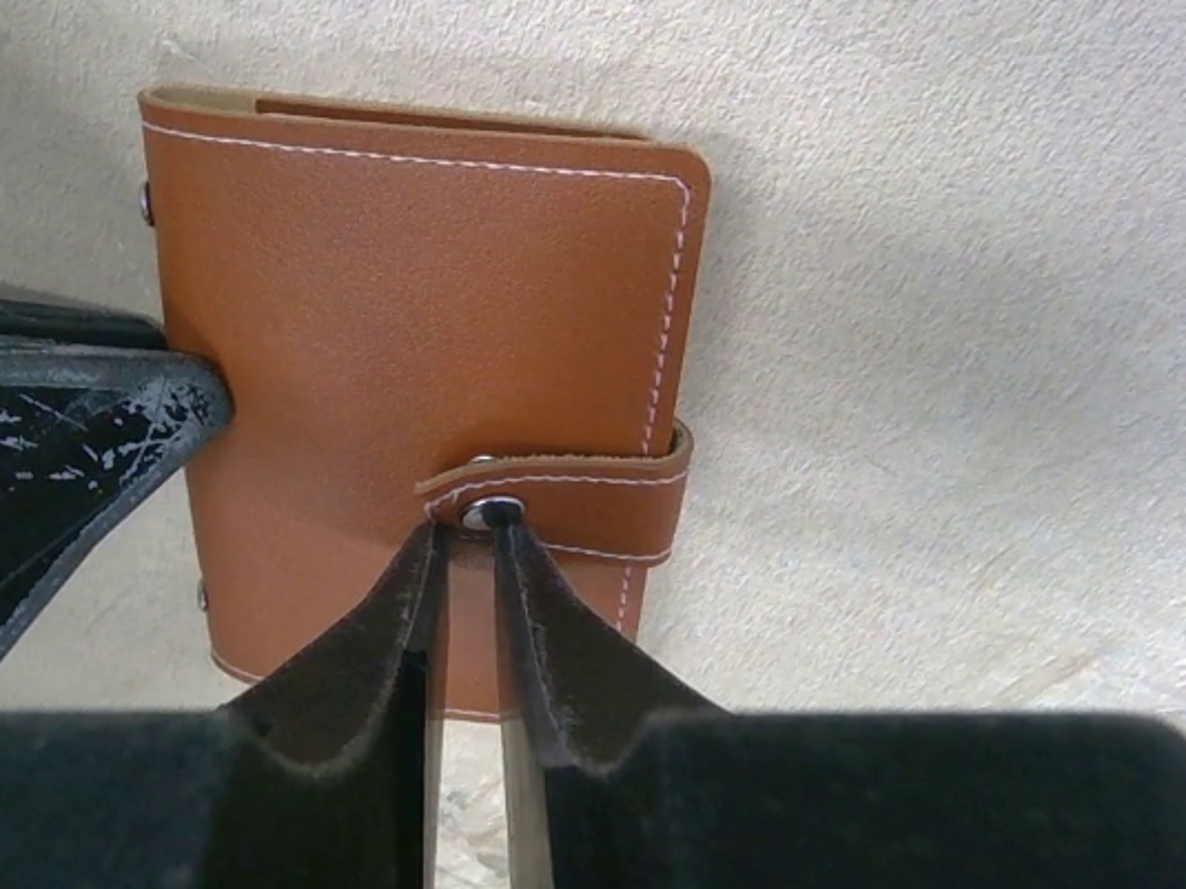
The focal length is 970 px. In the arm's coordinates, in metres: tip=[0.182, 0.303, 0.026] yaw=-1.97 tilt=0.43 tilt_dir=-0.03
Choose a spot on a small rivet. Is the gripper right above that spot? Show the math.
Small rivet: at (477, 506)
Spot straight below the gripper: (469, 539)
Error right in the picture ≈ 0.002 m
Error up in the picture ≈ 0.006 m
Picture right, in the arm's axes = (cos(yaw), sin(yaw)) = (cos(-1.97), sin(-1.97)) = (-0.389, -0.921)
Picture up, in the arm's axes = (-sin(yaw), cos(yaw)) = (0.921, -0.389)
Move = error right × picture right + error up × picture up = 0.002 × (-0.389, -0.921) + 0.006 × (0.921, -0.389) = (0.005, -0.004) m
Target = tip + move = (0.182, 0.303) + (0.005, -0.004) = (0.187, 0.299) m
Length of the move = √(0.005² + (-0.004)²) = 0.006 m
Lined up (within 0.02 m)? 0.006 < 0.02, so yes
